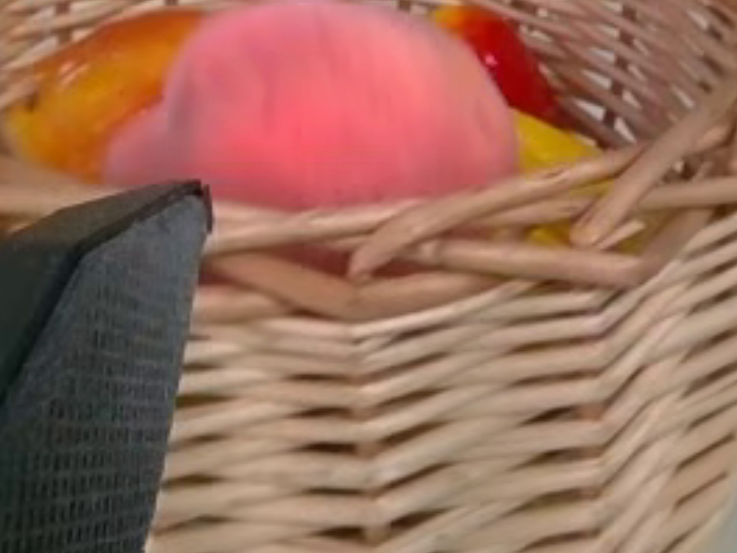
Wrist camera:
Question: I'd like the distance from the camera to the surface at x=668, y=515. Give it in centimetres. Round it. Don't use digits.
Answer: twenty centimetres

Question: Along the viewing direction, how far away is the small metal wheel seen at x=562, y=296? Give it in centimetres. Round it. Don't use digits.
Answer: no small metal wheel in view

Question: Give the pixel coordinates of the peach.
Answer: x=314, y=99

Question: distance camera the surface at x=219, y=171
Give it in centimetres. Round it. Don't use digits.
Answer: seventeen centimetres

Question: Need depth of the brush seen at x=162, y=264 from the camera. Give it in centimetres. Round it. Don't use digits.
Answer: not visible

